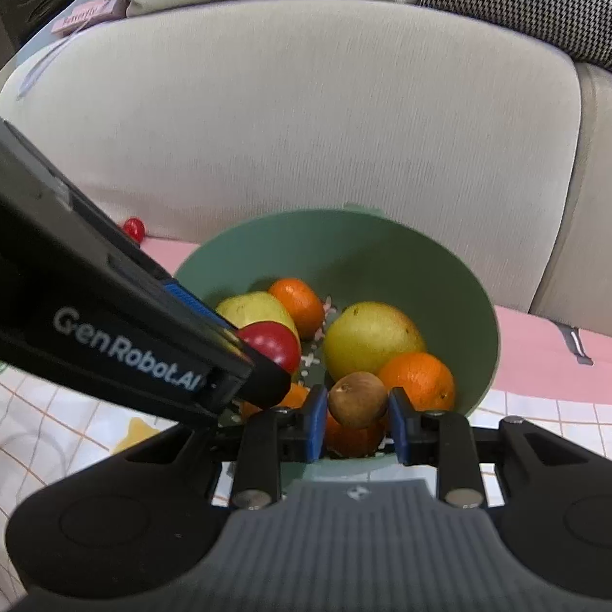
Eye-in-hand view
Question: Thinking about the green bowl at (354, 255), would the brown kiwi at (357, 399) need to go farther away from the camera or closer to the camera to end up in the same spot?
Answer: Farther.

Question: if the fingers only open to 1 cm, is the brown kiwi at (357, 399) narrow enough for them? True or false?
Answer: False.

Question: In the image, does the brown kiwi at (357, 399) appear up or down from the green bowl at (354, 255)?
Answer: Down.

